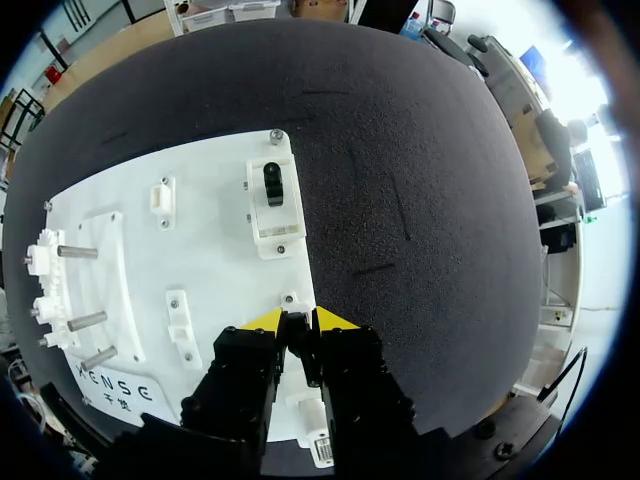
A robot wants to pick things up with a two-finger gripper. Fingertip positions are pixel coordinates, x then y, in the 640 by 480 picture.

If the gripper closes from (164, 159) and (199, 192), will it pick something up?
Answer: No

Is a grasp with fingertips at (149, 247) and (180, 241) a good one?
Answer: No

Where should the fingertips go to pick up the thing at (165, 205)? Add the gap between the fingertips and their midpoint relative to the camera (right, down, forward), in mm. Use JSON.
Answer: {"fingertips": [[145, 205], [180, 196]], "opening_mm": 32, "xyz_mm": [-102, -23, 120]}

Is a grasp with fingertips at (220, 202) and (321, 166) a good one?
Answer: Yes

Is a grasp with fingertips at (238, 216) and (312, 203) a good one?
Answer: Yes

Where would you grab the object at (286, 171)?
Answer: [[232, 207], [316, 196]]

